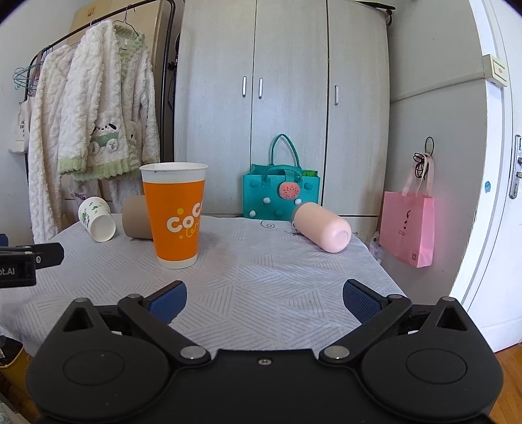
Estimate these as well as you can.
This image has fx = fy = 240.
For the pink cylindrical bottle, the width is 59 mm.
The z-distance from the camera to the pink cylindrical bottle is 375 mm.
